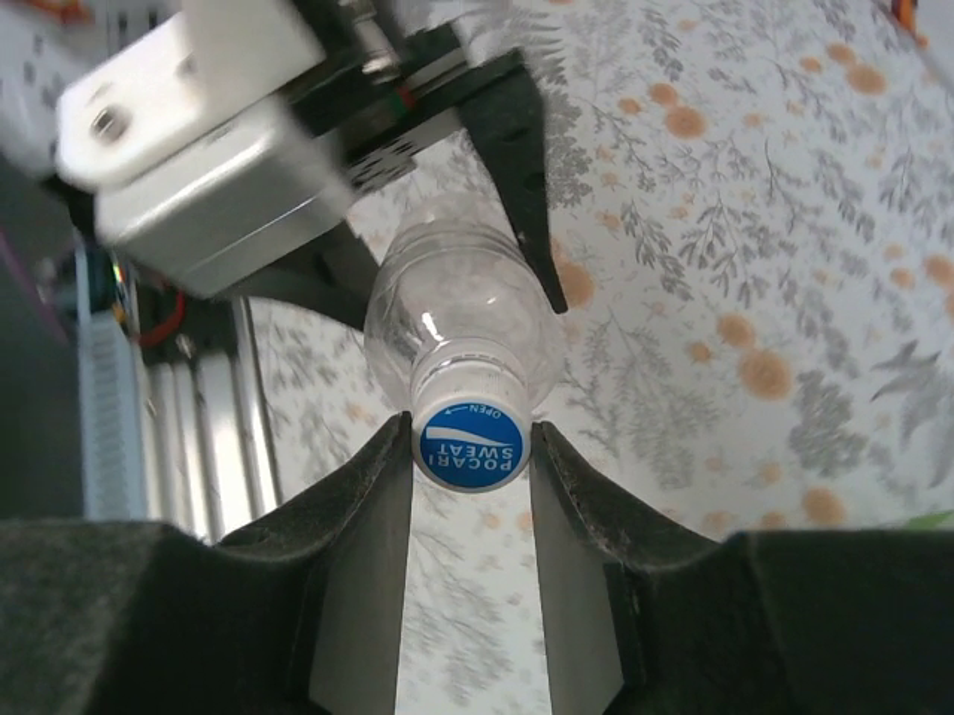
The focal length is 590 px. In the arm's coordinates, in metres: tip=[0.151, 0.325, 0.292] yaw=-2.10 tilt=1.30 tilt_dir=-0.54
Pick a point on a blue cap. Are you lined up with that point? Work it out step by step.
Blue cap: pixel (473, 452)
Going straight down, the gripper lands at: (473, 430)
Error right in the picture ≈ 0.000 m
Error up in the picture ≈ -0.007 m
Picture right, in the arm's axes = (cos(yaw), sin(yaw)) = (cos(-2.10), sin(-2.10)) = (-0.505, -0.863)
Picture up, in the arm's axes = (-sin(yaw), cos(yaw)) = (0.863, -0.505)
Move = error right × picture right + error up × picture up = 0.000 × (-0.505, -0.863) + (-0.007) × (0.863, -0.505) = (-0.006, 0.004) m
Target = tip + move = (0.151, 0.325) + (-0.006, 0.004) = (0.145, 0.329) m
Length of the move = √((-0.006)² + 0.004²) = 0.007 m
Lined up (within 0.02 m)? 0.007 < 0.02, so yes
